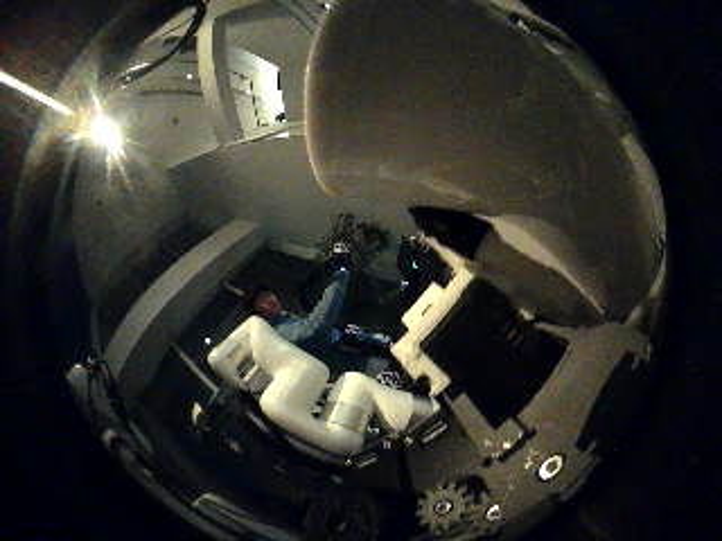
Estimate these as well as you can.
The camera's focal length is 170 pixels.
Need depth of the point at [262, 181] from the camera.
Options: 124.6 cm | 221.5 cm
221.5 cm
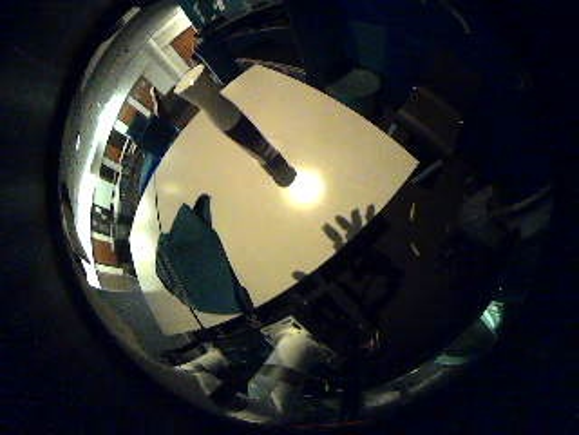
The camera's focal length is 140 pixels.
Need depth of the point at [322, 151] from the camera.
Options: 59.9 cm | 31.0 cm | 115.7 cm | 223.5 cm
31.0 cm
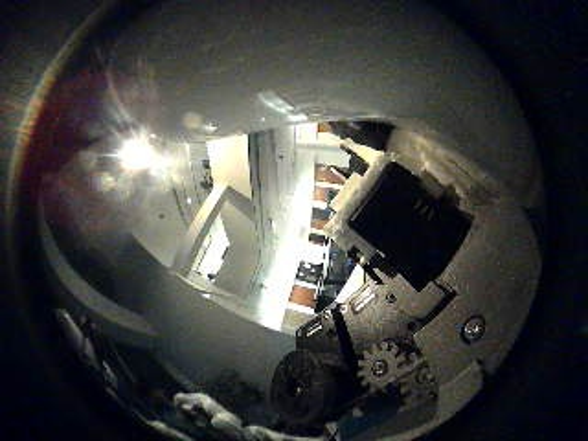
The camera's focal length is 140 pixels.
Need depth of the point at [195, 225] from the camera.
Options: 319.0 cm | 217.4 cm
319.0 cm
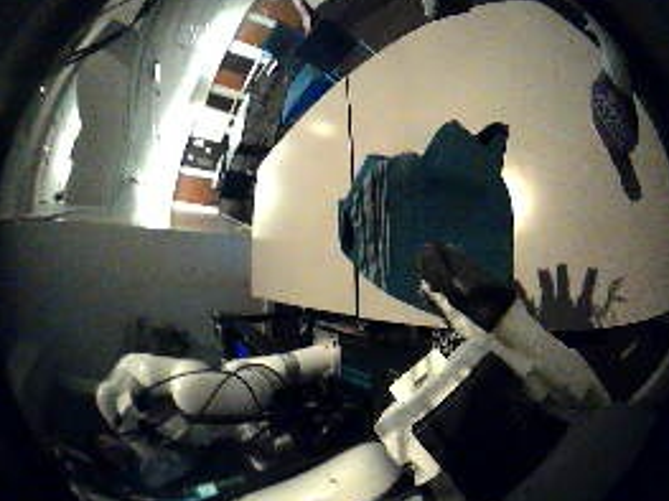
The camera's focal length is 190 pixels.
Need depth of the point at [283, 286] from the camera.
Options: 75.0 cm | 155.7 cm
75.0 cm
